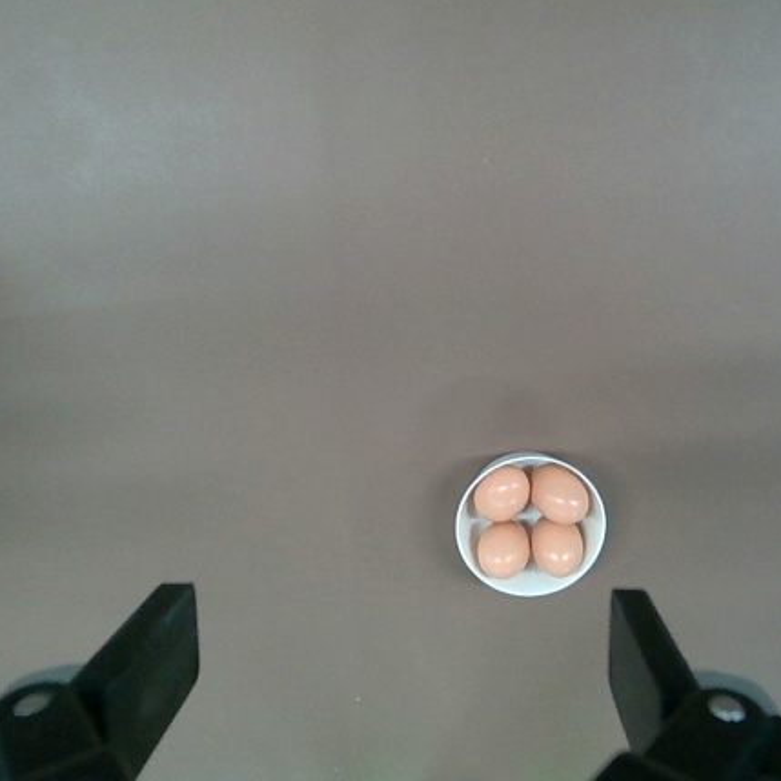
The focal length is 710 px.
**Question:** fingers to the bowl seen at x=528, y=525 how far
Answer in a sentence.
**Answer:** From the end effector fingertips to the bowl seen at x=528, y=525 it is 422 millimetres.

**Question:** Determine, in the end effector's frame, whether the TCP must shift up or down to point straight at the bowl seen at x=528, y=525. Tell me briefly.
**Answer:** You'd move down.

